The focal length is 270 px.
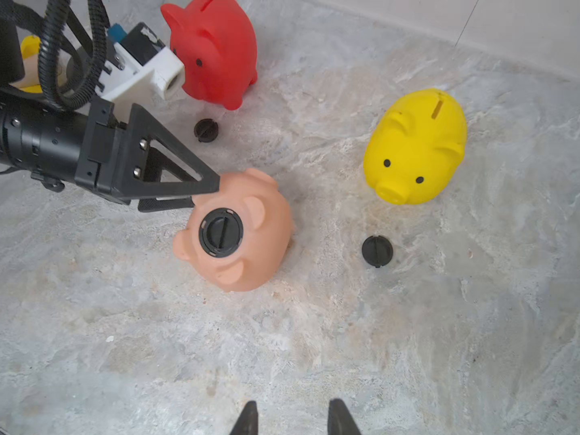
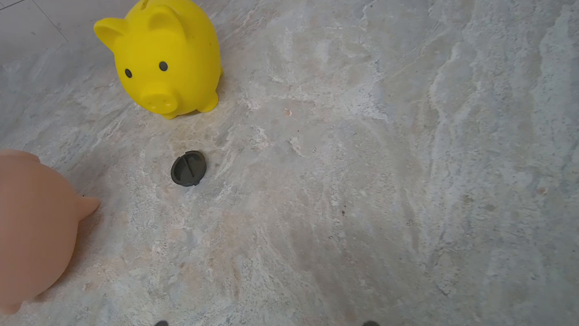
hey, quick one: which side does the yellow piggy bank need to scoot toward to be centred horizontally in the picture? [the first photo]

left

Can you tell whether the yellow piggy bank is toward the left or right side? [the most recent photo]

left

